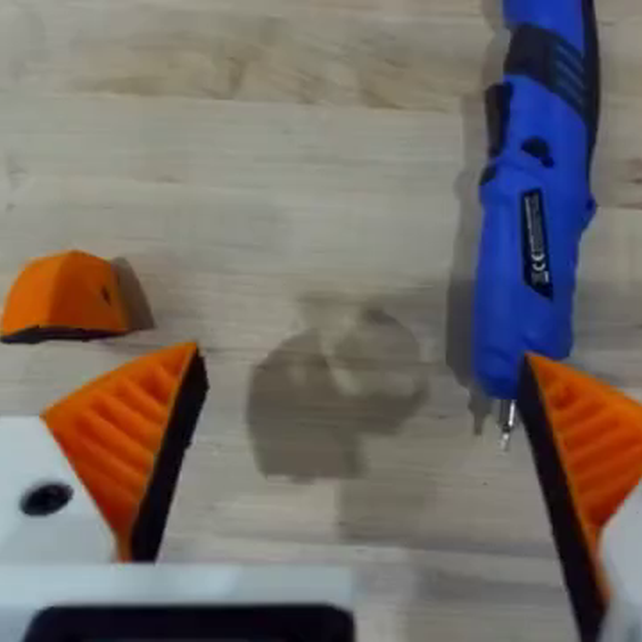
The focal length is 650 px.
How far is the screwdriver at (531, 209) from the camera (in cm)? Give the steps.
Actual size ≈ 5.5 cm
Opposite edges: (481, 207), (595, 212)
Size in pixels = √((595 − 481)² + (212 − 207)²) = 114 px
Depth = focal length × actual size ÷ size in pixels = 650 × 5.5 ÷ 114 = 31.4 cm
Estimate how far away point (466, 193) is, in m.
0.342
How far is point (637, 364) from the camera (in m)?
0.336
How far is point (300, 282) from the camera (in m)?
0.342
